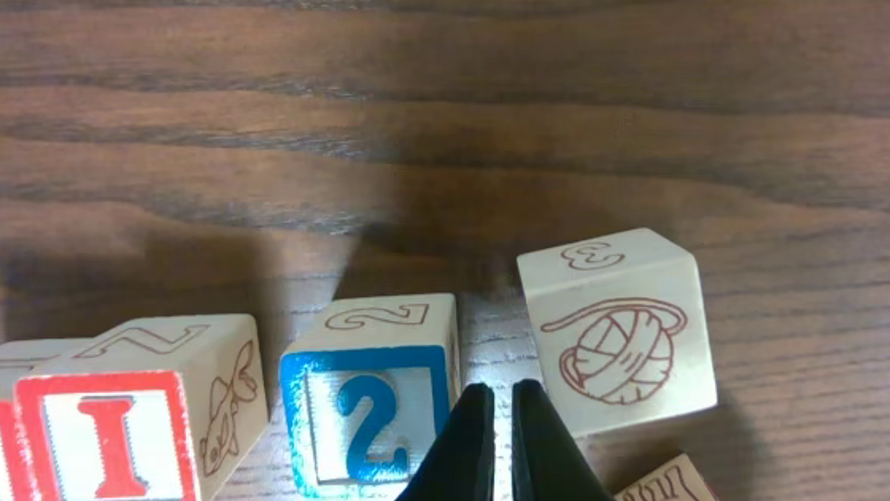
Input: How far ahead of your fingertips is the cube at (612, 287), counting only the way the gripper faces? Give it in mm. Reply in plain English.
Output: About 5 mm, forward only.
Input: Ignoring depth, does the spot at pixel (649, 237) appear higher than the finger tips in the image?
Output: Yes.
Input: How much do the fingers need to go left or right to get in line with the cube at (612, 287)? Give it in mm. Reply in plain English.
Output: Estimate: 20 mm to the right.
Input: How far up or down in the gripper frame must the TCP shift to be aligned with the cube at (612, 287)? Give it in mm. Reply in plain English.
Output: Move 26 mm up.
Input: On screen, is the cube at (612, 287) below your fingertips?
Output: No.
